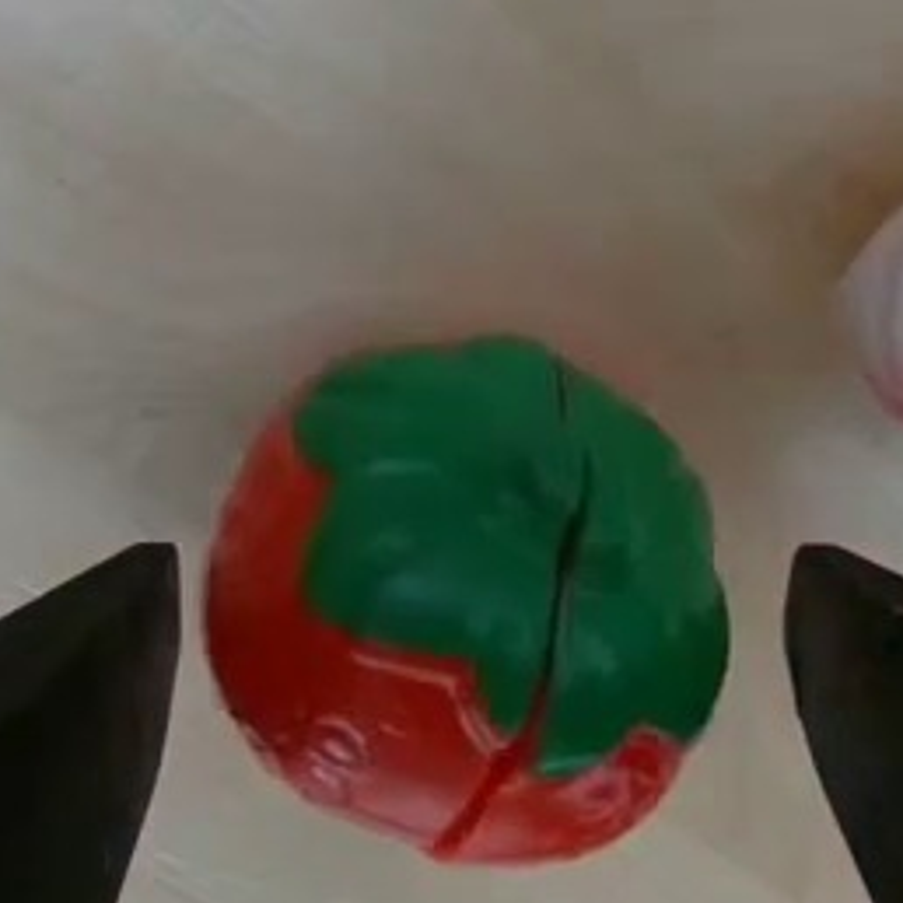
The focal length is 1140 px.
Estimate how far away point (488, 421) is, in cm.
8.3
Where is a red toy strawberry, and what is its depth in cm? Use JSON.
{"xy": [467, 614], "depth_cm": 7.7}
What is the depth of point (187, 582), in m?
0.110
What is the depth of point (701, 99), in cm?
8.9
